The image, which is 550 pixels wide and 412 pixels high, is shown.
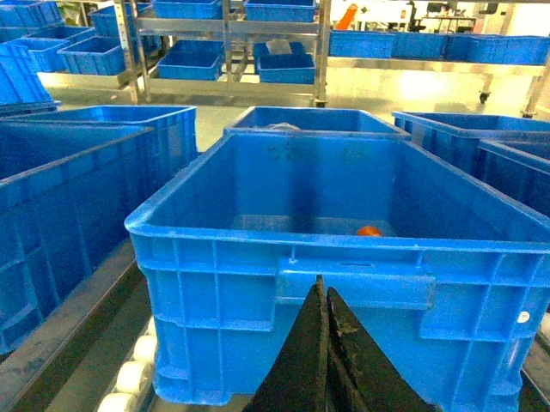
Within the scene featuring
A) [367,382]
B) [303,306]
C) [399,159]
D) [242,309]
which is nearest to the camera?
[367,382]

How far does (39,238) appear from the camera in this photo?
1.169ft

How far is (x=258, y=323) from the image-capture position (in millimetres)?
255

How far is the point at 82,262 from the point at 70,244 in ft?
0.122

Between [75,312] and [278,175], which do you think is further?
[278,175]

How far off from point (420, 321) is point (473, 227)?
15.6 centimetres

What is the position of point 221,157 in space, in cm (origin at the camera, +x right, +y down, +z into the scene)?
(-8.8, -8.3, 51.2)

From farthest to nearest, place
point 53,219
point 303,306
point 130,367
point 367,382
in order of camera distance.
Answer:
1. point 53,219
2. point 130,367
3. point 303,306
4. point 367,382

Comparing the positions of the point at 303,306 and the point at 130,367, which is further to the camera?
the point at 130,367

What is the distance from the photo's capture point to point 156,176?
73.5 cm

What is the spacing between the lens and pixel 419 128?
32.59 inches

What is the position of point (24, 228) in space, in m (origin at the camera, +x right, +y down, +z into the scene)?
(-0.250, 0.015, 0.335)

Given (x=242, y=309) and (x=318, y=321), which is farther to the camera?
(x=242, y=309)

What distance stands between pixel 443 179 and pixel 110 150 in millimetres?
457

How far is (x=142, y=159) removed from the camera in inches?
24.26

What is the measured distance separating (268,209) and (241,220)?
5.4 cm

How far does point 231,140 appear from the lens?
23.31 inches

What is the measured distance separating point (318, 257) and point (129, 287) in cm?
31.6

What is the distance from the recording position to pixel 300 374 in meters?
0.064

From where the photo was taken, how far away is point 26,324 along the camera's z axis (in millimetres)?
343

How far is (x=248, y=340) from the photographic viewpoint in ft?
0.865

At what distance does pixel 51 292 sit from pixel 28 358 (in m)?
0.086

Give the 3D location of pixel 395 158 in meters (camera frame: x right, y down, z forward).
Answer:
(0.201, -0.097, 0.606)
